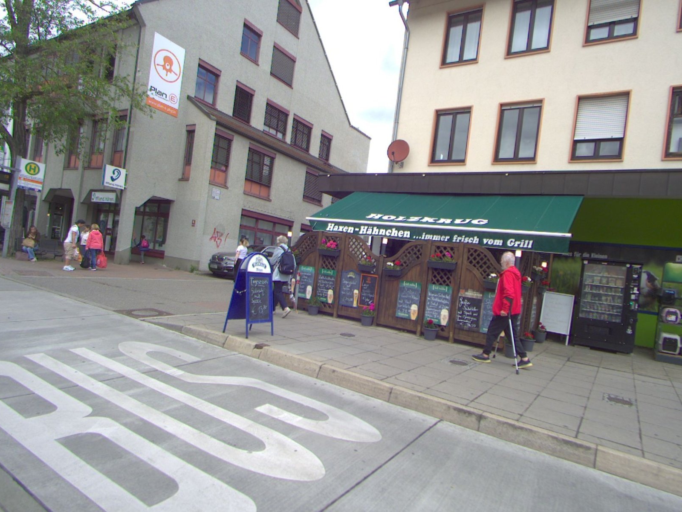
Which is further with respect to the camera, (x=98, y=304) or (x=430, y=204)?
(x=430, y=204)

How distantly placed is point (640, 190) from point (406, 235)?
474 cm

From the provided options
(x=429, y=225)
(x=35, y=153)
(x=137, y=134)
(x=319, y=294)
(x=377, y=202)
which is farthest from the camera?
(x=35, y=153)

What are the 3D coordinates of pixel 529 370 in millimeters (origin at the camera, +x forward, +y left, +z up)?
(6417, -2940, -1709)

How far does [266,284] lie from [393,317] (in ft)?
10.7

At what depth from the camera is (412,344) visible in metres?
7.49

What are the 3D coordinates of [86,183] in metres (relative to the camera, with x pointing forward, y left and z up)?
(20.10, 11.85, 3.24)

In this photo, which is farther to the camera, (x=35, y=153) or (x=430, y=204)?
(x=35, y=153)

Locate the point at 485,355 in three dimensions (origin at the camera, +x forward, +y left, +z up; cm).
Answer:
(662, -232, -153)

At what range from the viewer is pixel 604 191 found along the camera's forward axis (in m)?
8.65

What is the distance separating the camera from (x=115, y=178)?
57.7 ft

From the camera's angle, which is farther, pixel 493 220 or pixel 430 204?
pixel 430 204

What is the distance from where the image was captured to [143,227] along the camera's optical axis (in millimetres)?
21574

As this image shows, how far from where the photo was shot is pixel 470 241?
8164 mm

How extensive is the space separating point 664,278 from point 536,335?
2976 millimetres

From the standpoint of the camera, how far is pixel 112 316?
7359mm

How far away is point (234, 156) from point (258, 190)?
2332 mm

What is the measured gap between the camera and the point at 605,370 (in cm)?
701

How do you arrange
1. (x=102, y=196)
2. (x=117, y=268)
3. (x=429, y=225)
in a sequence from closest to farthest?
1. (x=429, y=225)
2. (x=117, y=268)
3. (x=102, y=196)

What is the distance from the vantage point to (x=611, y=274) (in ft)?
29.4

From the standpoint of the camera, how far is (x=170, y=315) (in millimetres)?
7822

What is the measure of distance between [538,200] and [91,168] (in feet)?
65.0

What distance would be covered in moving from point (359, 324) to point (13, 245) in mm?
14487
